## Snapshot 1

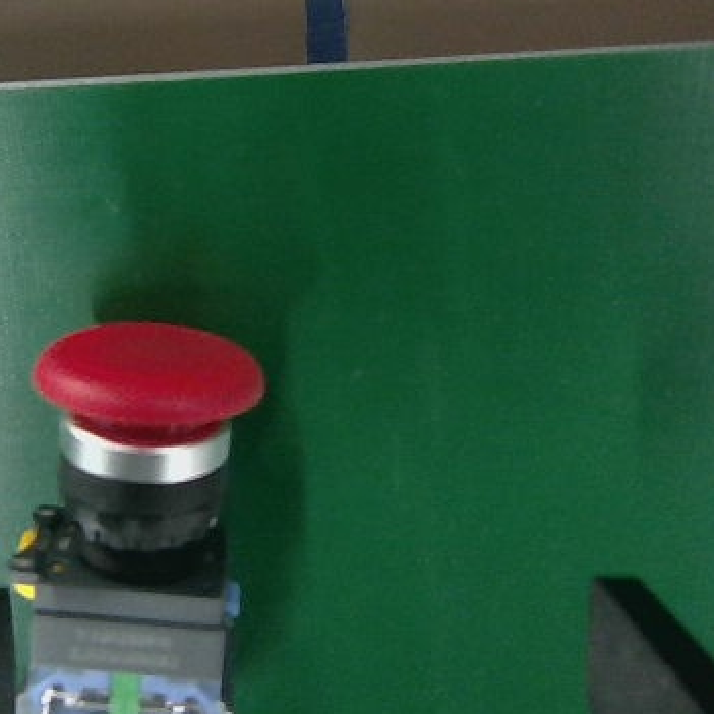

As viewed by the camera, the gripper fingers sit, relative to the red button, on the right.
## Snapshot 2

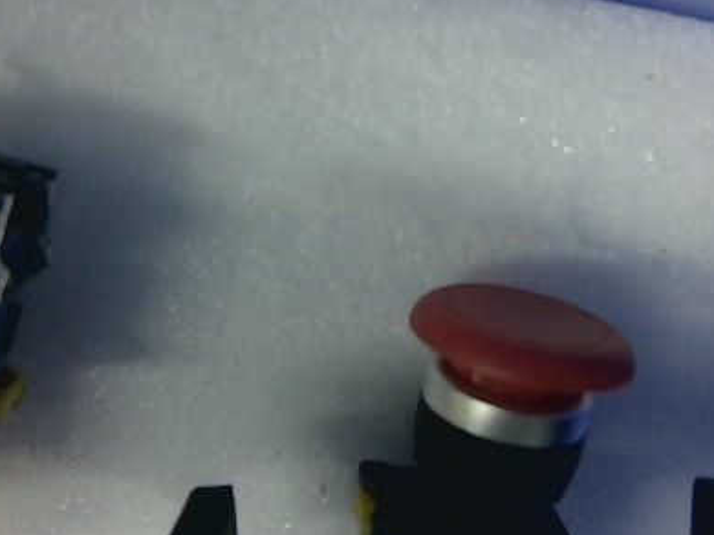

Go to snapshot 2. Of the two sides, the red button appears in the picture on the right.
